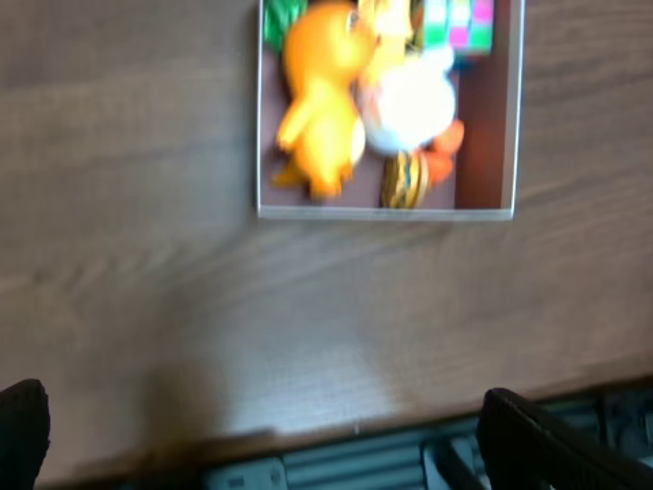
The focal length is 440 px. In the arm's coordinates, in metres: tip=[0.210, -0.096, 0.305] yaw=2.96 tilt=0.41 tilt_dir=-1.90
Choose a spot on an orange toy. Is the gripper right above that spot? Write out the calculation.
Orange toy: pixel (329, 42)
Going straight down, the gripper lands at: (243, 263)
Offset right in the image: about 0.057 m
Offset up in the image: about 0.165 m
Image right, in the arm's axes = (cos(yaw), sin(yaw)) = (cos(2.96), sin(2.96)) = (-0.984, 0.181)
Image up, in the arm's axes = (-sin(yaw), cos(yaw)) = (-0.181, -0.984)
Move = offset right * image right + offset up * image up = 0.057 * (-0.984, 0.181) + 0.165 * (-0.181, -0.984) = (-0.086, -0.152) m
Goal = tip + move = (0.210, -0.096) + (-0.086, -0.152) = (0.124, -0.248) m
Distance to move = sqrt((-0.086)^2 + (-0.152)^2) = 0.175 m
Lined up (within 0.02 m)? 0.175 >= 0.02, so no
